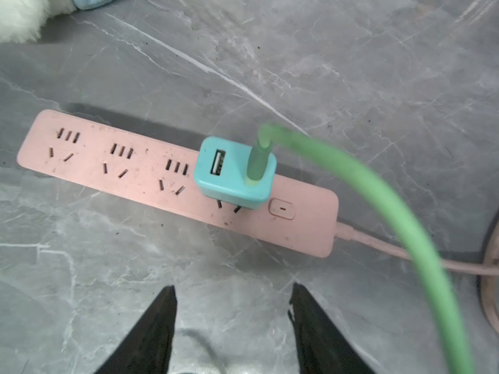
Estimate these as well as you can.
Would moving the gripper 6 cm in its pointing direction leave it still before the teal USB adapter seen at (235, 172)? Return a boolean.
False
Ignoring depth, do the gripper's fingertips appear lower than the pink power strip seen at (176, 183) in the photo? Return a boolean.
True.
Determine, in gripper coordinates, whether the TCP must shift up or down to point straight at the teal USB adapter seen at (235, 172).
Shift up.
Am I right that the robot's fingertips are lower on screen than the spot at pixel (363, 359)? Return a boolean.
False.
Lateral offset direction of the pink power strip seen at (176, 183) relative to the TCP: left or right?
Left, that's it.
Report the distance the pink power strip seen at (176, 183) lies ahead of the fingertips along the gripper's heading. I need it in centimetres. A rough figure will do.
7 cm more.
